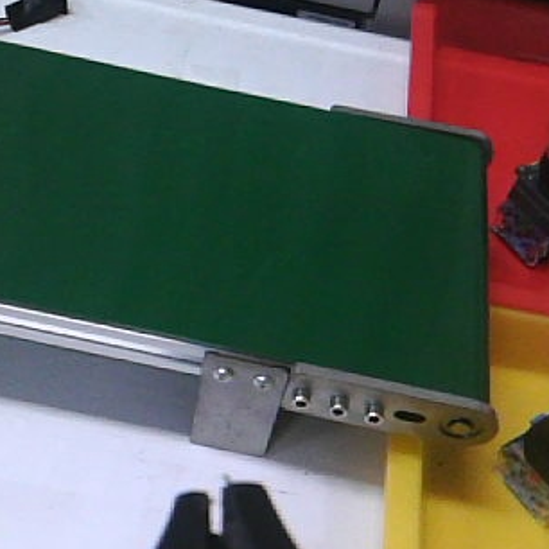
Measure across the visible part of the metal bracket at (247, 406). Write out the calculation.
True size ≈ 3.2 cm
Opposite edges: (199, 396), (276, 412)
Apparent size = √((276 - 199)² + (412 - 396)²) = 79 px
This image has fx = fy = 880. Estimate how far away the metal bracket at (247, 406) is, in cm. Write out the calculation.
Distance = focal length × true size / apparent size = 880 × 3.2 / 79 = 35.6 cm
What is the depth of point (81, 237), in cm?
36.0
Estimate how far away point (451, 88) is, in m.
0.550
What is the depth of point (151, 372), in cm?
40.9
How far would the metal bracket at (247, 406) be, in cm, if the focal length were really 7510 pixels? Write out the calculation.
Distance = focal length × true size / apparent size = 7510 × 3.2 / 79 = 304.2 cm
